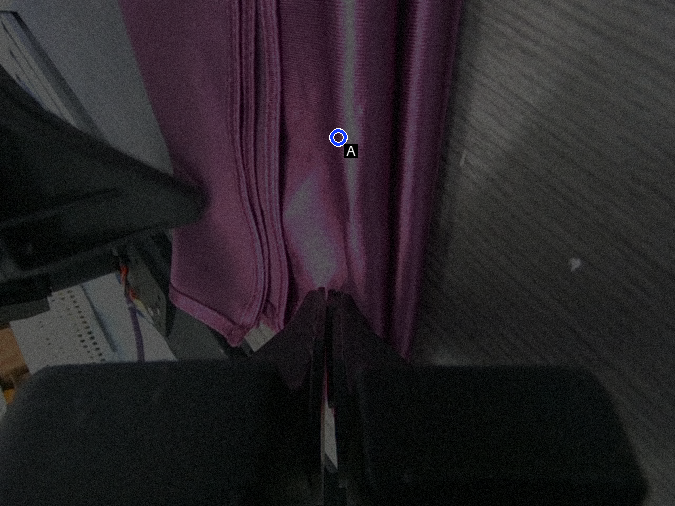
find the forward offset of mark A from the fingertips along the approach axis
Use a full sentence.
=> In the gripper's forward direction, the gap from the tips to mark A measures 15 millimeters.
